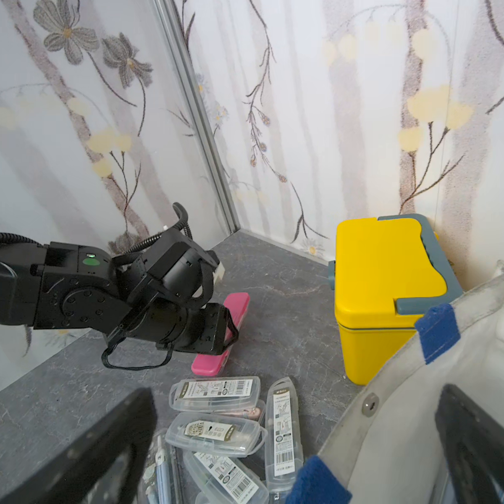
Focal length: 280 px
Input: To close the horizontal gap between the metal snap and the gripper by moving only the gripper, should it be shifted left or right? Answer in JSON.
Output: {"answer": "right"}
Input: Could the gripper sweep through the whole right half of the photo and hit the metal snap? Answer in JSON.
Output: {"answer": "yes"}
